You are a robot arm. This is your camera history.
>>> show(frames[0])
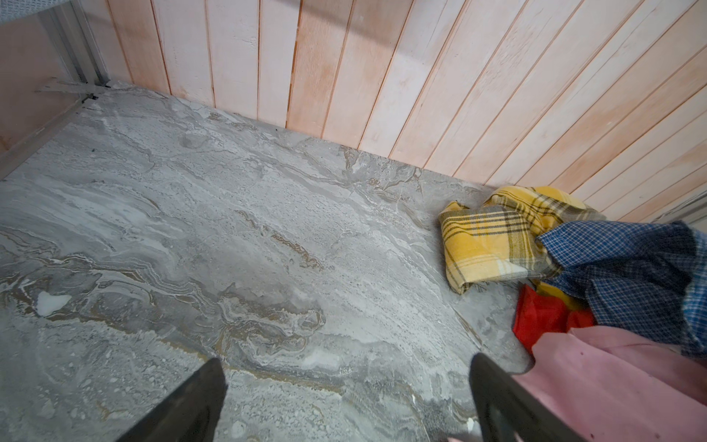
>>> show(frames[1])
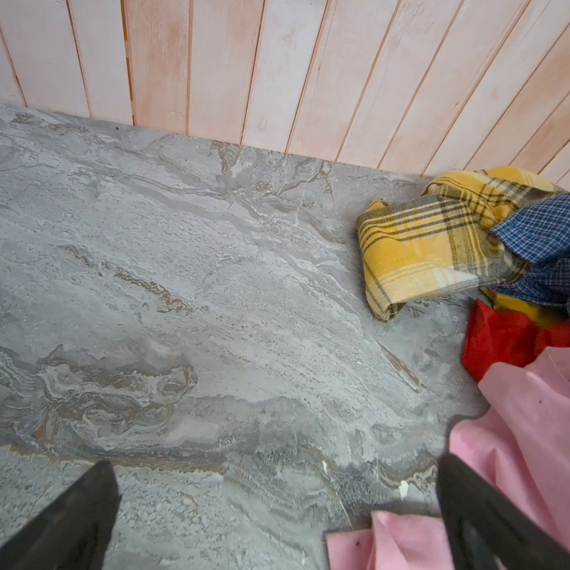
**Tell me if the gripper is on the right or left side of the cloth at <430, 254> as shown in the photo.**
Left

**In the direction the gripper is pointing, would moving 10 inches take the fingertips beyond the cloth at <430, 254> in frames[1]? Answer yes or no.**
Yes

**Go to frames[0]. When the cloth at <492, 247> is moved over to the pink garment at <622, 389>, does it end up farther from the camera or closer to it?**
Closer

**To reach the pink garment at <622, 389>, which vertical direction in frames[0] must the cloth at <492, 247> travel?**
Down

